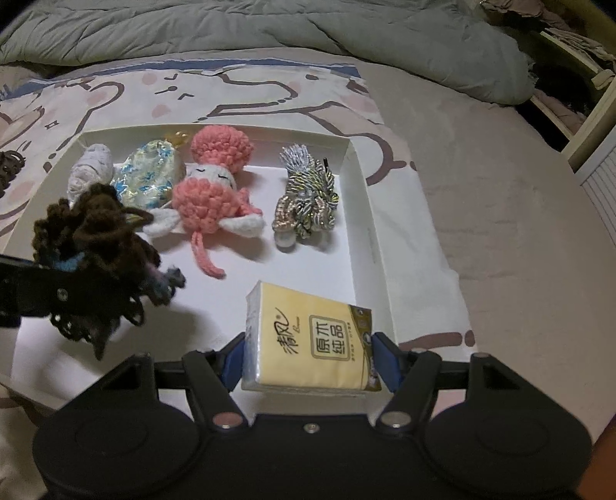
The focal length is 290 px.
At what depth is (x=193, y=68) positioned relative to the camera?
0.408m

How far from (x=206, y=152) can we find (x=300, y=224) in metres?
0.108

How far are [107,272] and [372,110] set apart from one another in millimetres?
431

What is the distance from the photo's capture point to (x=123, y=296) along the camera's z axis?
0.110 meters

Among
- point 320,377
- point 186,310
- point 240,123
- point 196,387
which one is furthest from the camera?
point 240,123

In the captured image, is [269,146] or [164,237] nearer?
[164,237]

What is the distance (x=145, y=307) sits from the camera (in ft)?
0.629

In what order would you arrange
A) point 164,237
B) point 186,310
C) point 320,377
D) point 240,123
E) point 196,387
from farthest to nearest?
point 240,123, point 164,237, point 186,310, point 320,377, point 196,387

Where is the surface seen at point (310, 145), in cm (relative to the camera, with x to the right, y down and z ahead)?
(-0.4, -12.7, 28.0)

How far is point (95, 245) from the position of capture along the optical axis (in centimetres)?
9.0

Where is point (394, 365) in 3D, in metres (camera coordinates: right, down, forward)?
(0.031, 0.039, 0.106)

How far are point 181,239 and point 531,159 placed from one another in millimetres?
746

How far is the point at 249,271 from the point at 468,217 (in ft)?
0.988

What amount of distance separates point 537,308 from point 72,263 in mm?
449

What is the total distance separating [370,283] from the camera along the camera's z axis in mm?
210

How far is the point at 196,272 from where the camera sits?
0.215 metres

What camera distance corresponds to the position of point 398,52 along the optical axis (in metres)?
0.575

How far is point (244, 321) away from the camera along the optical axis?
0.204m

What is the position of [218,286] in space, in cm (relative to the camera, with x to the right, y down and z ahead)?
(-7.5, 1.5, 21.4)

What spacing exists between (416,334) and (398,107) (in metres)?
0.451

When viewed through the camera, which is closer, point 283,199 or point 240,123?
point 283,199

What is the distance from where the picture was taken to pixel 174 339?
0.186 meters

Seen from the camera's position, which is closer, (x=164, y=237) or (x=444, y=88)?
(x=164, y=237)
